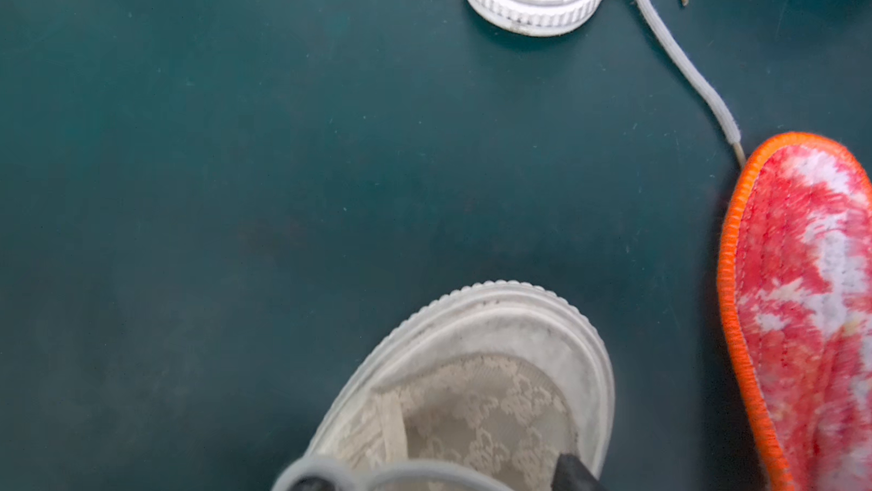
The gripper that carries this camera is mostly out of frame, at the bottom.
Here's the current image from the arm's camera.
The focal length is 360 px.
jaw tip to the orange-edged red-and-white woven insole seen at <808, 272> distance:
189 mm
